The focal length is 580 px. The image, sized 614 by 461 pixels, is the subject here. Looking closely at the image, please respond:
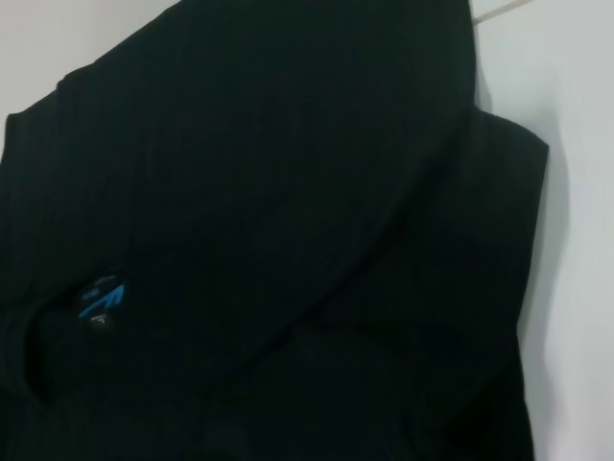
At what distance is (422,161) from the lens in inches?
11.60

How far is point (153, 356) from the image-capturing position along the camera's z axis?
0.372 metres

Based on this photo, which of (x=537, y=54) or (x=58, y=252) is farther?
(x=58, y=252)

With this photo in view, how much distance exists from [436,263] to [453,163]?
2.03 inches

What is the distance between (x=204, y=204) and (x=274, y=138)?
2.66 inches

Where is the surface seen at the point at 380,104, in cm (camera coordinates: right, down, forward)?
(3.8, -7.3, 33.2)

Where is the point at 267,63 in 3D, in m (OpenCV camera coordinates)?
(-0.032, -0.118, 0.411)

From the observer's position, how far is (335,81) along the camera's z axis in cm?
36.1

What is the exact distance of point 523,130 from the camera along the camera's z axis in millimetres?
272

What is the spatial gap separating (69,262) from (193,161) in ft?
0.470

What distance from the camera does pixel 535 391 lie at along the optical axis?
0.229m

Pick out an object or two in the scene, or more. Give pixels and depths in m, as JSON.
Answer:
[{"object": "shirt", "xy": [270, 192], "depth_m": 0.362}]

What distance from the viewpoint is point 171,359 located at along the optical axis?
1.184 ft

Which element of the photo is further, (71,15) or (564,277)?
(71,15)

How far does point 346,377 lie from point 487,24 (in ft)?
0.652

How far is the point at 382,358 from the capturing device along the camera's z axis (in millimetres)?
268

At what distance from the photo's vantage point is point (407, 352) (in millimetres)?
264
